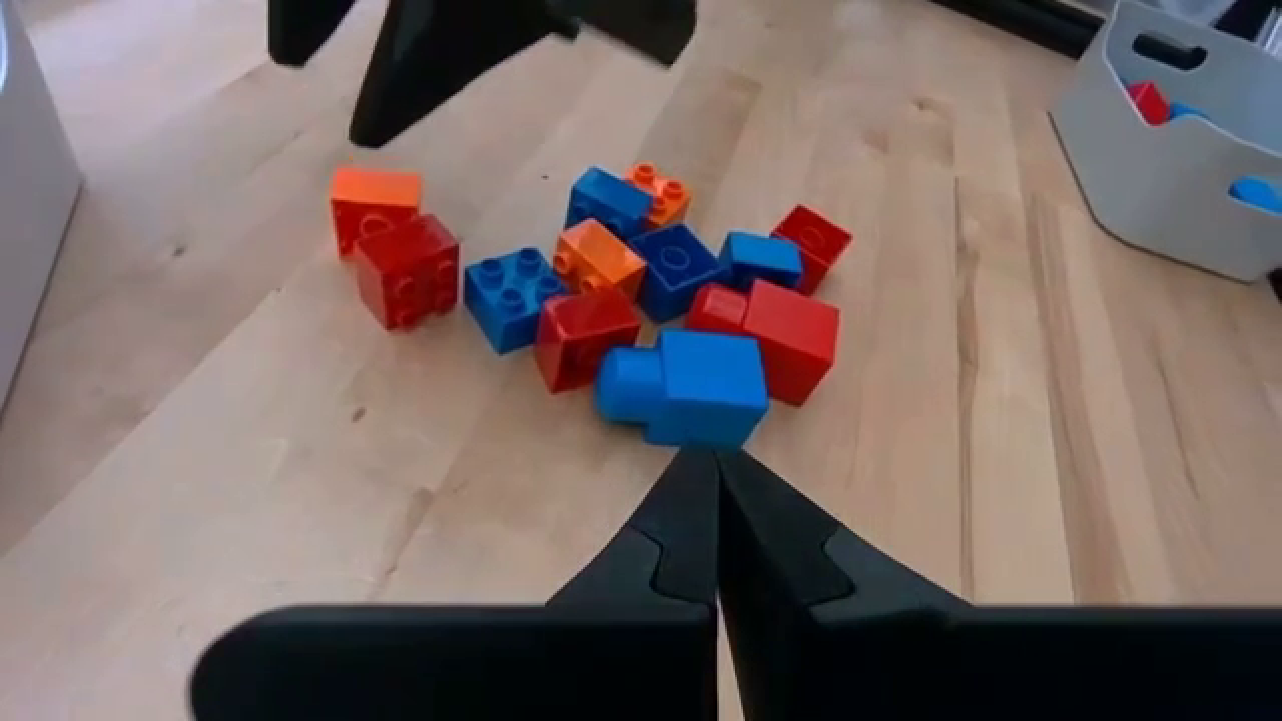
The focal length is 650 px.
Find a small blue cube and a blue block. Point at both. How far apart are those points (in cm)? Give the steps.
Small blue cube: pixel (758, 257), depth: about 27.3 cm
Blue block: pixel (509, 283), depth: about 24.9 cm
Gap across the image: about 10.0 cm
Depth gap = 27.3 - 24.9 = 2.4 cm
Total distance = sqrt(gap across the image^2 + depth gap^2) = sqrt(10.0^2 + 2.4^2) = 10.3 cm
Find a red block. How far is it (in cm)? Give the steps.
Location: (407, 257)
Edge pixels: (359, 292), (457, 257)
Apparent size = sqrt((457 - 359)^2 + (292 - 257)^2) = 104 px
Physical size: about 3.8 cm
Depth = focal length * physical size / apparent size = 650 * 3.8 / 104 = 23.8 cm
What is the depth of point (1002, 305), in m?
0.348
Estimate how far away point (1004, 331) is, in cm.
33.6
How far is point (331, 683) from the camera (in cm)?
3.5
